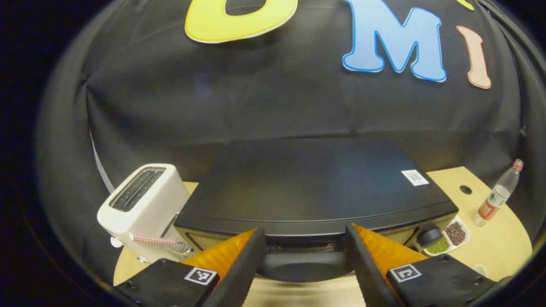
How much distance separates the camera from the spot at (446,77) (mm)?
301 mm.
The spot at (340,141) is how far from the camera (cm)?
33.0 cm.
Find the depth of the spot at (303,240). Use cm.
14.9 cm.
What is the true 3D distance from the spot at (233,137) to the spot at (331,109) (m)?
0.270 m.
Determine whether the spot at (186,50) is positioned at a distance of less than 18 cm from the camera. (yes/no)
No.
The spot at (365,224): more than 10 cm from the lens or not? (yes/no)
Yes.
